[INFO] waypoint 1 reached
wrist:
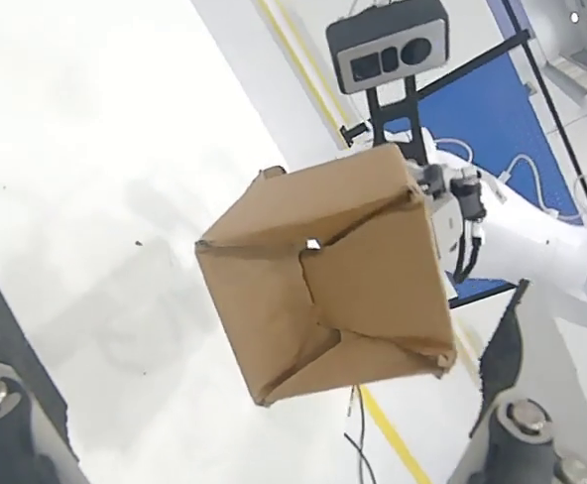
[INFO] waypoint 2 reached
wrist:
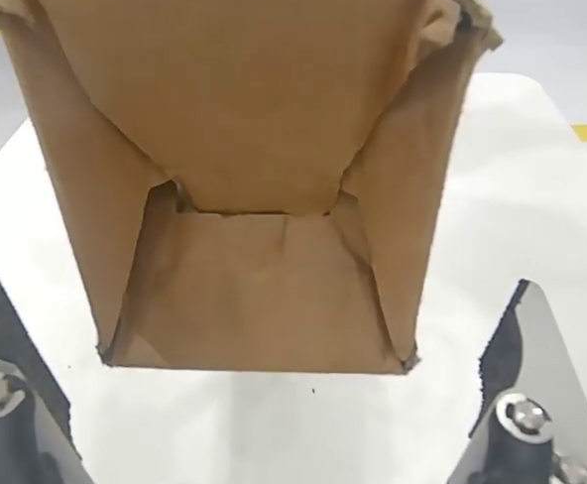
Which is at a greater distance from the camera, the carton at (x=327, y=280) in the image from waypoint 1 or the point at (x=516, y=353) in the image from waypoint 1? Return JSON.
{"value": "carton at (x=327, y=280) in the image from waypoint 1"}

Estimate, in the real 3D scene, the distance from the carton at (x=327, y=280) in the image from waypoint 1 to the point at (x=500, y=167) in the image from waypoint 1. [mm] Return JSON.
{"value_mm": 3033}

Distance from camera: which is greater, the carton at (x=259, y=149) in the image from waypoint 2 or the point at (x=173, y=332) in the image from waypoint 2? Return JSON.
{"value": "point at (x=173, y=332) in the image from waypoint 2"}

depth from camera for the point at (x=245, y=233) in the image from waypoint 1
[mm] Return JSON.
{"value_mm": 176}

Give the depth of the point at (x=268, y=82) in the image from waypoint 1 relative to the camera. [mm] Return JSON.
{"value_mm": 2528}

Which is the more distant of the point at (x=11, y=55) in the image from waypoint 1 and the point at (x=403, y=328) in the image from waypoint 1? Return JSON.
{"value": "point at (x=11, y=55) in the image from waypoint 1"}

